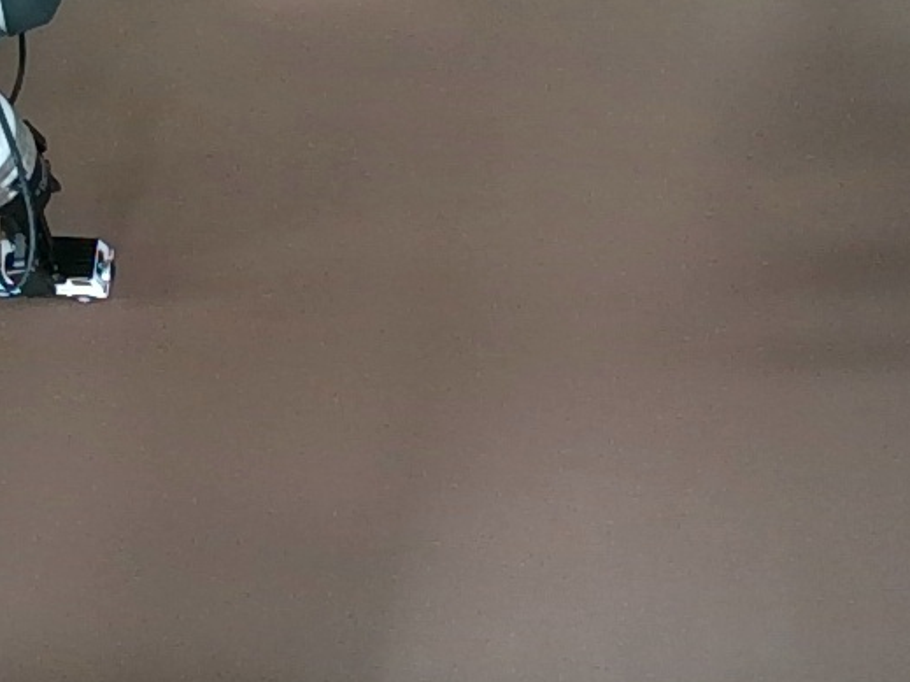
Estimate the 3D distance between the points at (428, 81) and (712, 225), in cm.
32.0
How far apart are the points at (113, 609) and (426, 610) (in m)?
0.28
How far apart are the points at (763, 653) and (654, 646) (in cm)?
9.5
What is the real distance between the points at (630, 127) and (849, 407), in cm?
34.4
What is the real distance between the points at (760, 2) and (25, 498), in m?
0.90
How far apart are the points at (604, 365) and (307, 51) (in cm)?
44.3
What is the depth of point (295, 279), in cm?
111.4
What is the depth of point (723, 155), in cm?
115.8
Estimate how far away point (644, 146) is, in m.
1.16
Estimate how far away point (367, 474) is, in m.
1.05
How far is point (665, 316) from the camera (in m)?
1.10
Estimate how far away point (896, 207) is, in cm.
113.8
